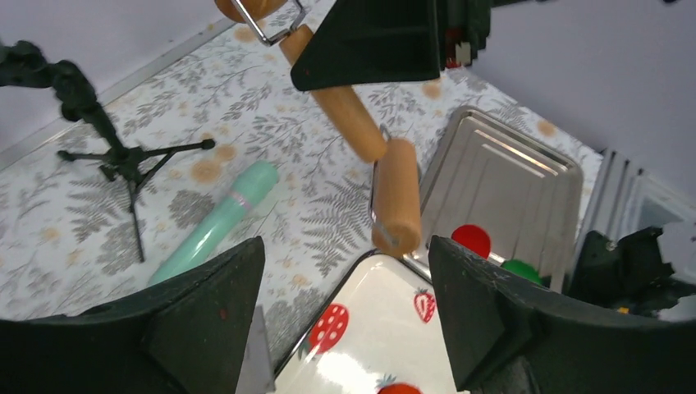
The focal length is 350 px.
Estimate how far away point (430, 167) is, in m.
0.580
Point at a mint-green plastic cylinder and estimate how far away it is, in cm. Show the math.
Position in the image: (215, 226)
Edge pixels: (203, 219), (223, 237)
Span in the image = √((223 − 203)² + (237 − 219)²) = 27 px
Real span ≈ 3.3 cm
Depth = focal length × real span / span in the image = 350 × 3.3 / 27 = 42.8 cm
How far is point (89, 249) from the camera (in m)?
0.420
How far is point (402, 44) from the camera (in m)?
0.173
